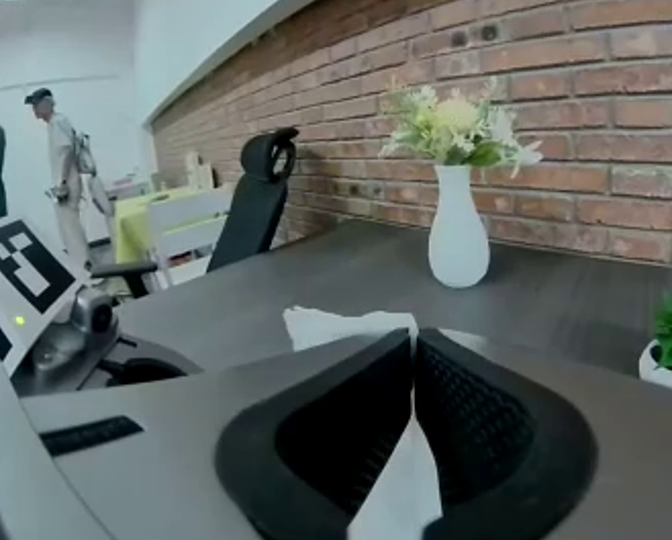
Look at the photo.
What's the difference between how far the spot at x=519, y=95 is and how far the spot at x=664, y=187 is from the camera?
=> Roughly 12.6 centimeters.
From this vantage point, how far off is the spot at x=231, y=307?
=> Roughly 57.3 centimeters.
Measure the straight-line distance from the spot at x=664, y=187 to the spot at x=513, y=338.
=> Roughly 36.5 centimeters.
